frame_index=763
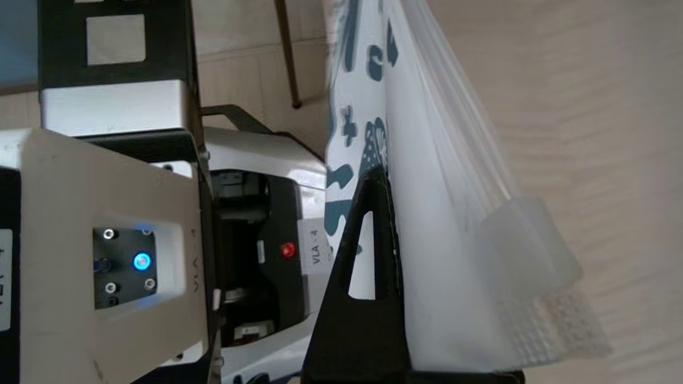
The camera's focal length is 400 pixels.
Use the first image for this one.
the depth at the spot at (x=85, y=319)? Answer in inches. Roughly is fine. It's roughly 8 inches from the lens.
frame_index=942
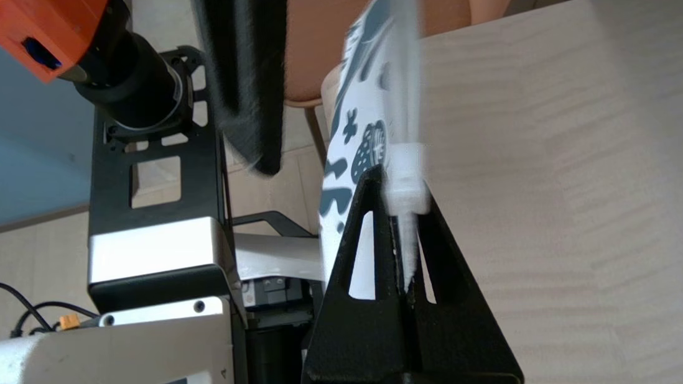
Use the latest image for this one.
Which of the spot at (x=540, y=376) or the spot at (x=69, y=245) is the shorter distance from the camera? The closer one is the spot at (x=540, y=376).
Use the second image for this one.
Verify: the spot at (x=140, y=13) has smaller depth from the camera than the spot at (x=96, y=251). Nope
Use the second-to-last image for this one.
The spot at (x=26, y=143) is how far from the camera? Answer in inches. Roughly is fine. The spot at (x=26, y=143) sits about 7 inches away.
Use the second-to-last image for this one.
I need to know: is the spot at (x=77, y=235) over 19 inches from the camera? Nope
